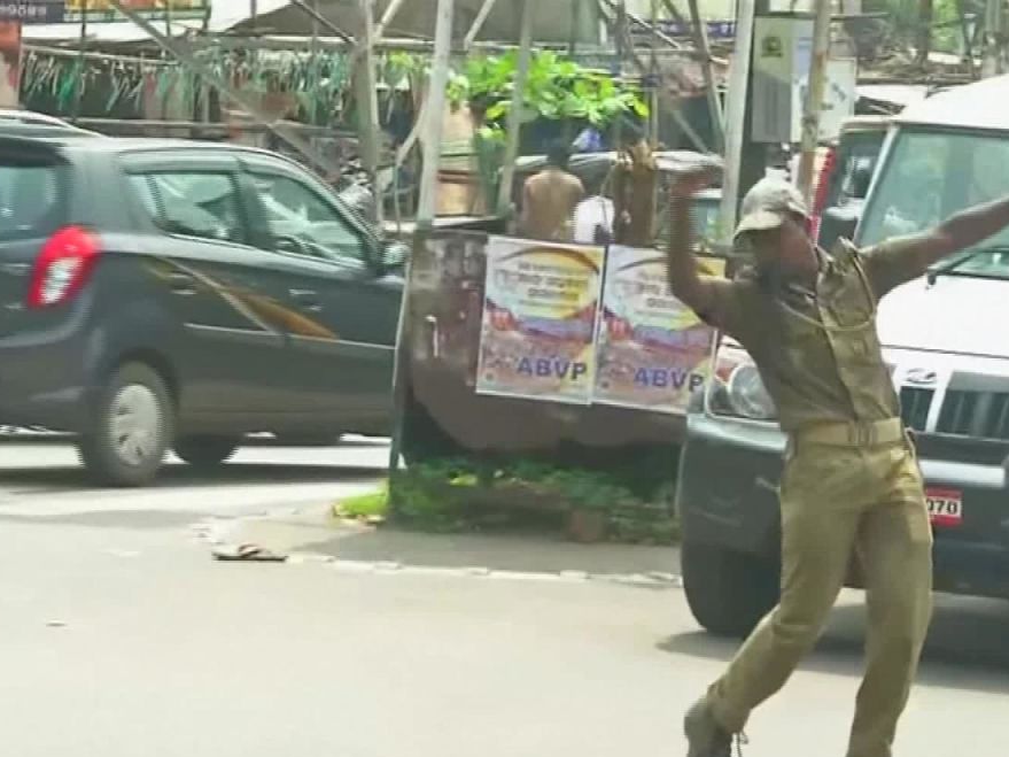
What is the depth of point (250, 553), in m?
12.391
